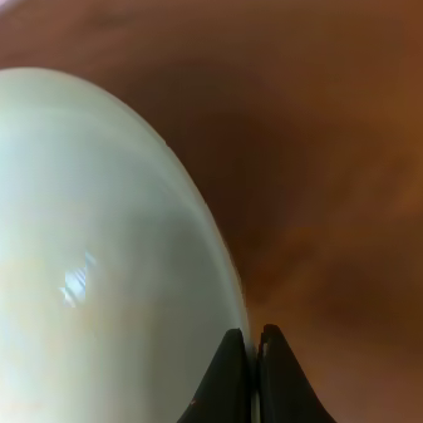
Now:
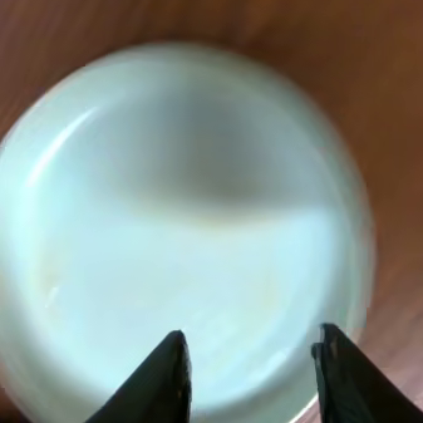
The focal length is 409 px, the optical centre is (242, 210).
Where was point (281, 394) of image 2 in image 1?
out of view
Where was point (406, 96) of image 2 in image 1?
out of view
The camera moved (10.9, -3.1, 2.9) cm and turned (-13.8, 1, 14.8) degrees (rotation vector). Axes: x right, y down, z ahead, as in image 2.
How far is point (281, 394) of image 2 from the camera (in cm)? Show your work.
Same point in image 1: out of view, so can't triangulate
Depth: about 18.4 cm
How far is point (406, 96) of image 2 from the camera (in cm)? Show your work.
Same point in image 1: out of view, so can't triangulate
Depth: about 17.8 cm
